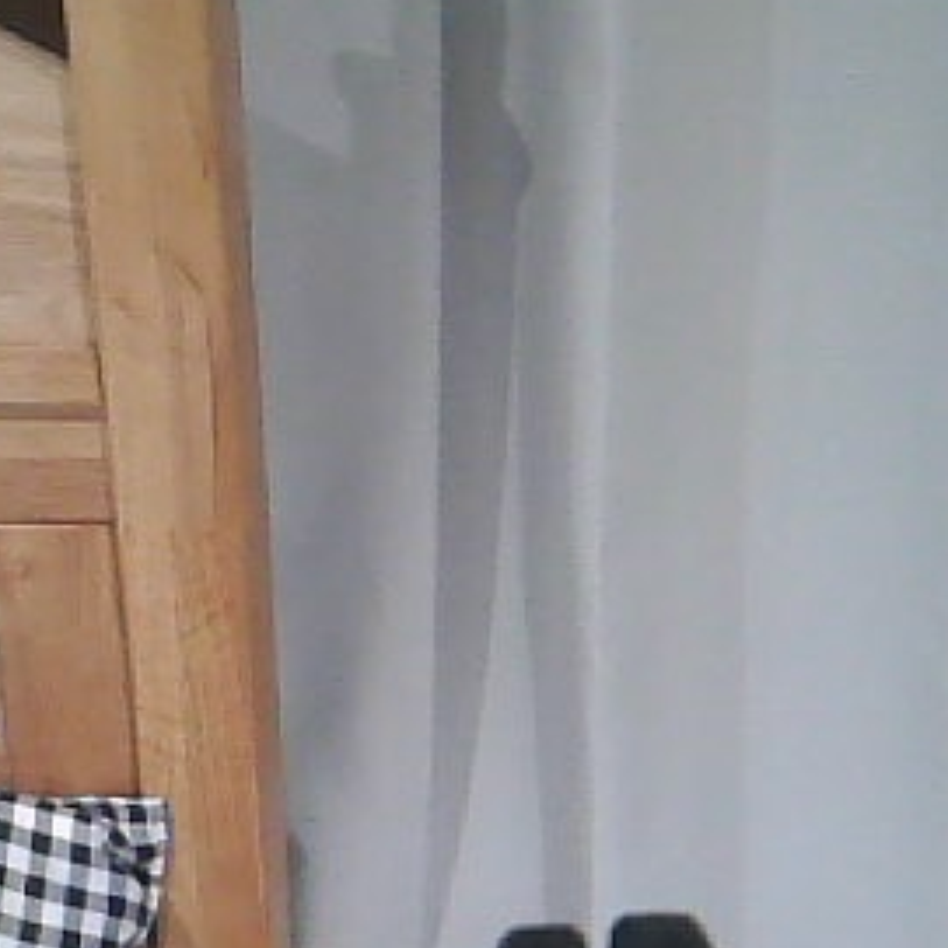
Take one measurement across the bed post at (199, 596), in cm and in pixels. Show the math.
Actual size ≈ 7.0 cm
Opposite edges: (122, 601), (269, 593)
Size in the image = √((269 − 122)² + (601 − 593)²) = 147 px
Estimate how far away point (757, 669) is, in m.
0.958
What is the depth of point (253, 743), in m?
0.863
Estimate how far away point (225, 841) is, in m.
0.883
